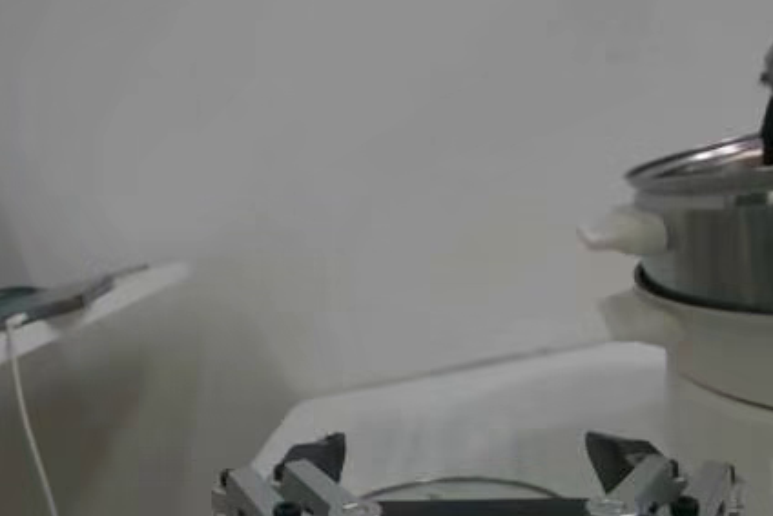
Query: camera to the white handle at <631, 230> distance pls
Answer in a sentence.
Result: The estimated depth of the white handle at <631, 230> from the camera is 36.1 centimetres.
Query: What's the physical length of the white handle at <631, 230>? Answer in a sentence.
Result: Physically, the white handle at <631, 230> is about 5.2 centimetres in length.
